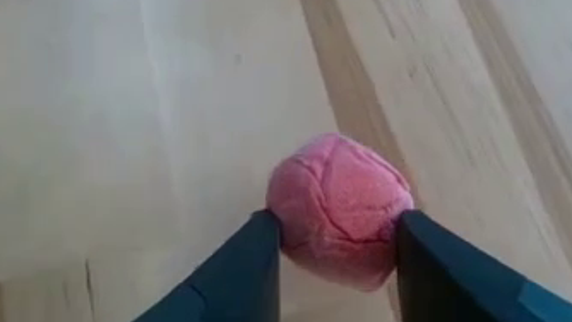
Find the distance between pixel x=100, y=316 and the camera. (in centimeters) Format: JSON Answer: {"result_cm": 12.8}
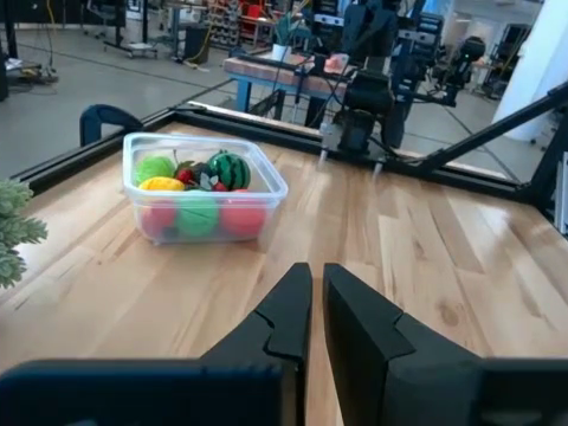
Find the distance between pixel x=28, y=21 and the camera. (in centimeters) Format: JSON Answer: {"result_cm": 455.6}
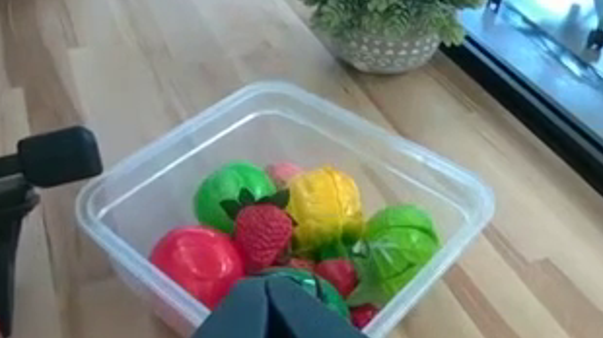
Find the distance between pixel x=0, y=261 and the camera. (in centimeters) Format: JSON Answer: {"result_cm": 31.4}
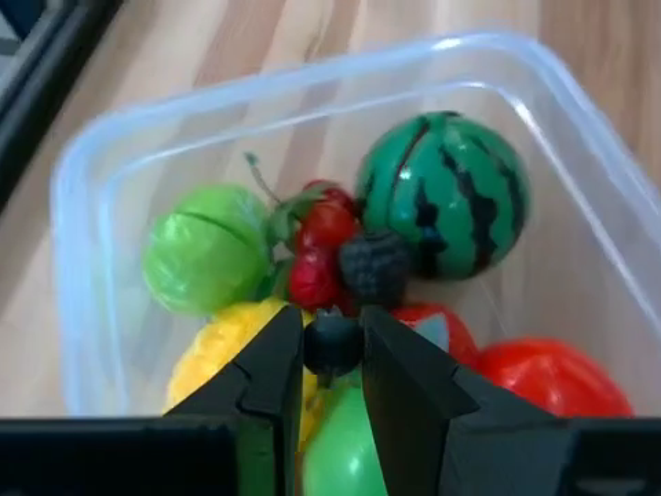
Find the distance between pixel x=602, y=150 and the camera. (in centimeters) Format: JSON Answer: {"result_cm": 22.2}
